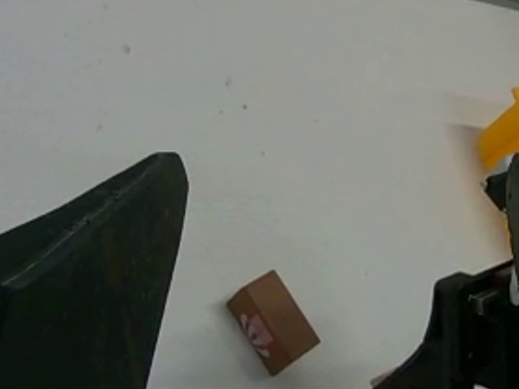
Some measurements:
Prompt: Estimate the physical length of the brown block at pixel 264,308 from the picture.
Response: Best guess, 0.056 m.

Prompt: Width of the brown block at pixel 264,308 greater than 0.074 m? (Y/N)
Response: N.

